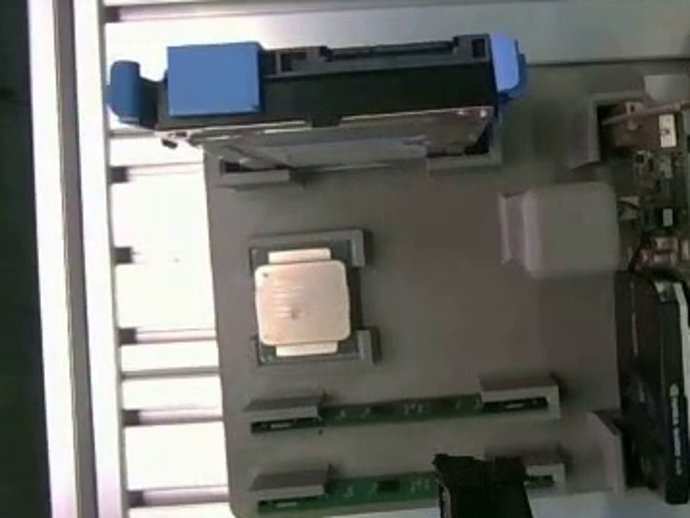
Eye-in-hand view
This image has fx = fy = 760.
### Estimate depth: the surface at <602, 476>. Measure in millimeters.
364 millimeters

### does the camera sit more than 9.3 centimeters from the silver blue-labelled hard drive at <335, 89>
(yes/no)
yes

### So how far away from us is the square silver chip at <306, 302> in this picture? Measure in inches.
14.2 inches

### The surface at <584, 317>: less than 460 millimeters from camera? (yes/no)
yes

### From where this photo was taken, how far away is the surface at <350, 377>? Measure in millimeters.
374 millimeters

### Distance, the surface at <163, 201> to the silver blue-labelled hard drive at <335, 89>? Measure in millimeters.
188 millimeters

